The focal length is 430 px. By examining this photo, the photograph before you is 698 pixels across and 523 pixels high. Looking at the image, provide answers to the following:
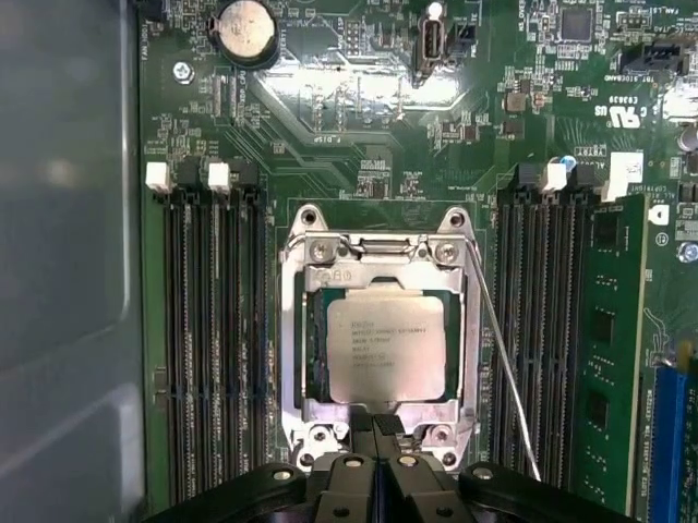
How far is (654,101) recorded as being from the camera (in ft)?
0.54

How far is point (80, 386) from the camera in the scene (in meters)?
0.13

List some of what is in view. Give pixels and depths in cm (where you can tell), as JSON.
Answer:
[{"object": "thin wire lever", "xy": [504, 360]}, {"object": "cpu", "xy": [387, 349], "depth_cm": 16.0}]

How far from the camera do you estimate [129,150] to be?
0.509 feet

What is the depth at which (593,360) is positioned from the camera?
158 millimetres

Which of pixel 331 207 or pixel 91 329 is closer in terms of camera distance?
pixel 91 329

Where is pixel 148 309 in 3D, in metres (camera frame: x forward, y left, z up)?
(0.162, 0.075, -0.016)

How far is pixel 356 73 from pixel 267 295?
9.0 centimetres

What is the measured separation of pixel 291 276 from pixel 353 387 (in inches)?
1.88

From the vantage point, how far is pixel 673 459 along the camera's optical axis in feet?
0.54

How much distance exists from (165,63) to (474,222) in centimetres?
13.0

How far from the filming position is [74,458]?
129 millimetres

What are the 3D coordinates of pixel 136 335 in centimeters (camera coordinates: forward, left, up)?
(16.2, 7.9, -2.5)

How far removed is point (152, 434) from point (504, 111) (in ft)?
0.60

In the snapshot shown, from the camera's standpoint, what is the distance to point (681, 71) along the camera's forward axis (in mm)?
164

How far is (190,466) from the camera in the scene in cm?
16.7

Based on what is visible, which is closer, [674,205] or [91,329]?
[91,329]
